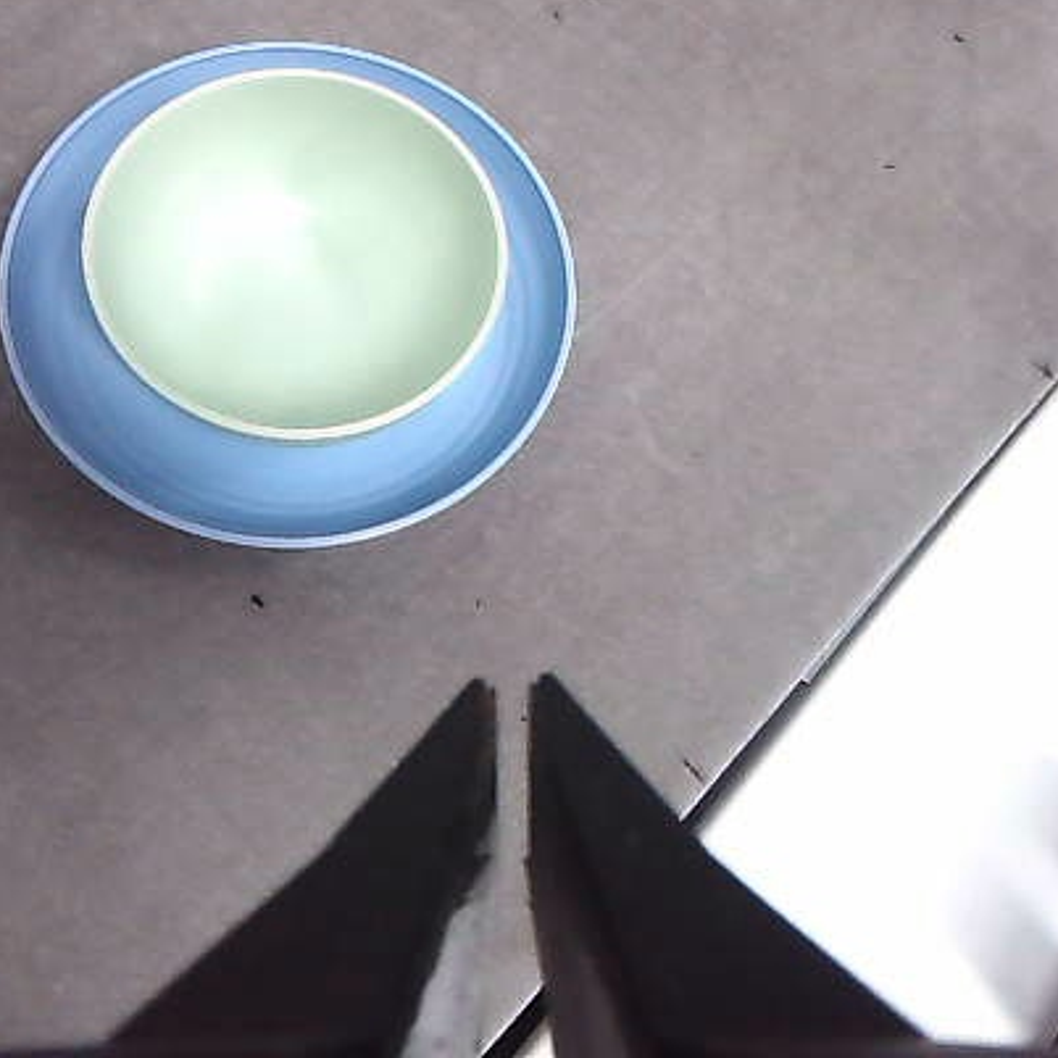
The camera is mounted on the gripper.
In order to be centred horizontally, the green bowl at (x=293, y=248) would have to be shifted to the right.
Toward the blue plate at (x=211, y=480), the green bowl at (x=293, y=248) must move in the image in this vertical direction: down.
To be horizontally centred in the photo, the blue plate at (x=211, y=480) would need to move right.
